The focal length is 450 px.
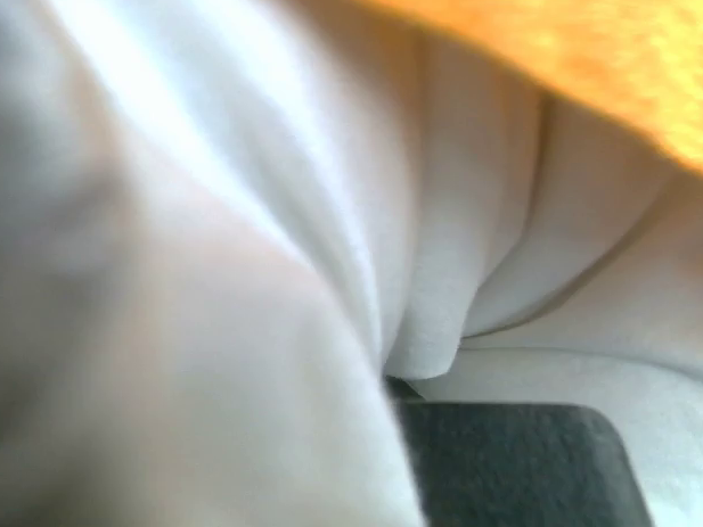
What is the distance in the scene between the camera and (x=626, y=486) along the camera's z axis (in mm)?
30

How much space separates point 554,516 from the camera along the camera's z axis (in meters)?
0.028

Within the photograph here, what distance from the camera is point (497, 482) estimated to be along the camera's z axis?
29 millimetres

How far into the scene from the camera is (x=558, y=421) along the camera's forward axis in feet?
0.106

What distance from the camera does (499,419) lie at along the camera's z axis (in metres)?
0.032
